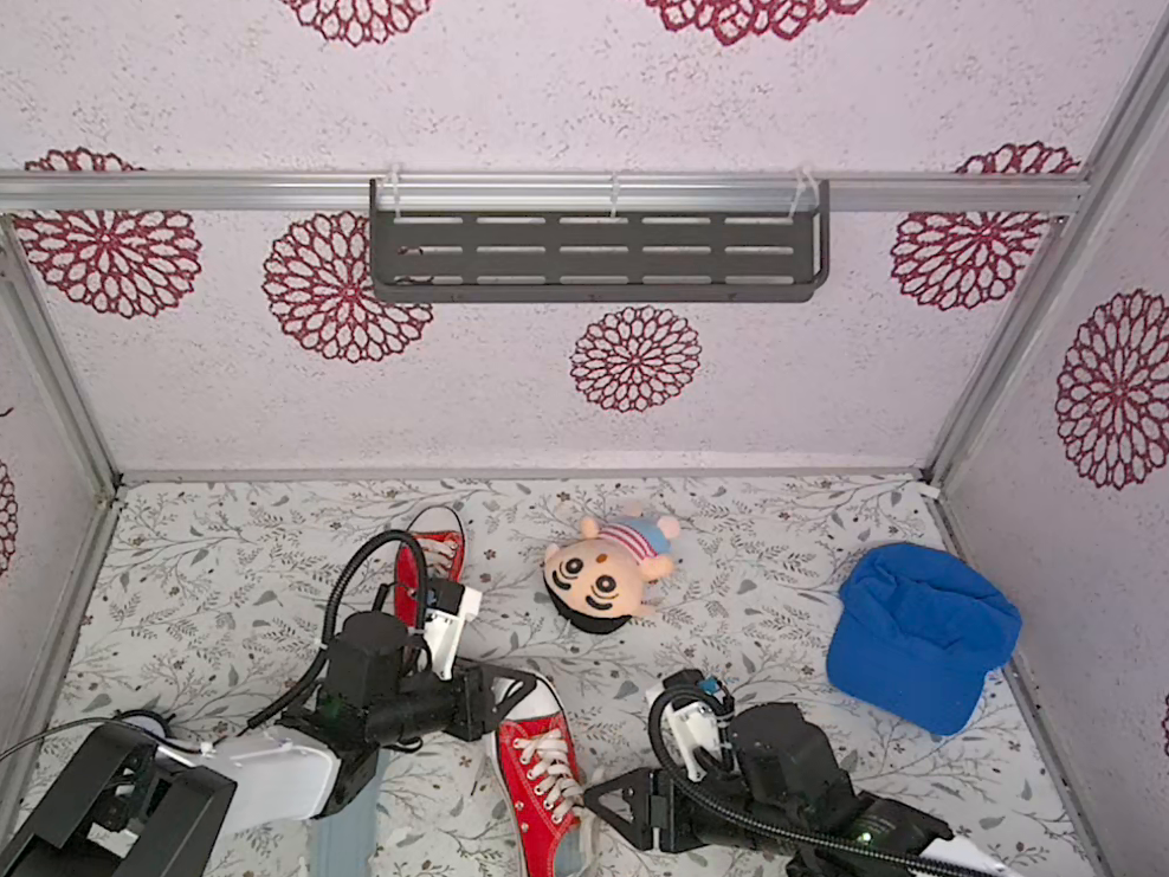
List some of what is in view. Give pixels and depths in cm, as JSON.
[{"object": "plush doll head toy", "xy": [596, 581], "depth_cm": 101.7}, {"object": "blue cap", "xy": [917, 638], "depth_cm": 102.3}]
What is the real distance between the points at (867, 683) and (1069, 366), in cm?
43.7
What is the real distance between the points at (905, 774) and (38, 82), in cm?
114.8
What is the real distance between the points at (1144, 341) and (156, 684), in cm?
113.3
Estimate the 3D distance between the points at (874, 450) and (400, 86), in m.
0.810
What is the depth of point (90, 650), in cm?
106.0
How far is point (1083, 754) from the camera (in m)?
1.009
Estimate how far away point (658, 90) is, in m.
0.883
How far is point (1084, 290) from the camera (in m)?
0.998
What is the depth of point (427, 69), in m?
0.867
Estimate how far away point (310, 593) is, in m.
1.115
